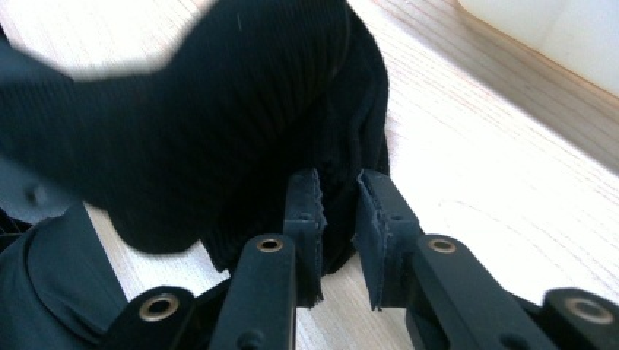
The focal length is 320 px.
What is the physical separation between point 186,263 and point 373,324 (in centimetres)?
8.3

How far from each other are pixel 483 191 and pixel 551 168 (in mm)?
25

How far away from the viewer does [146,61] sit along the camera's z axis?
0.189 metres

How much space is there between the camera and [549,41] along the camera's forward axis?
0.391 feet

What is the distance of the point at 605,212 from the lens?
10.9cm

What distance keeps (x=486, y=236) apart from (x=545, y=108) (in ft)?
0.187

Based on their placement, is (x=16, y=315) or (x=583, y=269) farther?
(x=16, y=315)

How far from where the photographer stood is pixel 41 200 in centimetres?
6.2

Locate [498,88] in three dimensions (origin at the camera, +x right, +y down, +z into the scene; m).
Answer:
(0.079, -0.036, 0.131)

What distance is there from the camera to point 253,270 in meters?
0.058

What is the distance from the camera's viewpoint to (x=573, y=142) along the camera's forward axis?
4.65 inches

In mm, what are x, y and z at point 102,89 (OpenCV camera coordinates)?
(-45, -18, 68)

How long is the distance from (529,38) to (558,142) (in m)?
0.043

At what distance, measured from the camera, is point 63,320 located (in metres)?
0.203

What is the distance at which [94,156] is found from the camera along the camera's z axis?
7.0 centimetres

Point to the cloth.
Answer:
[219,110]

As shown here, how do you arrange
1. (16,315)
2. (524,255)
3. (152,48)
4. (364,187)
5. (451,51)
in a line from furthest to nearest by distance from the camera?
(16,315) > (152,48) > (451,51) > (524,255) > (364,187)

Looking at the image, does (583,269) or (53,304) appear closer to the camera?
(583,269)
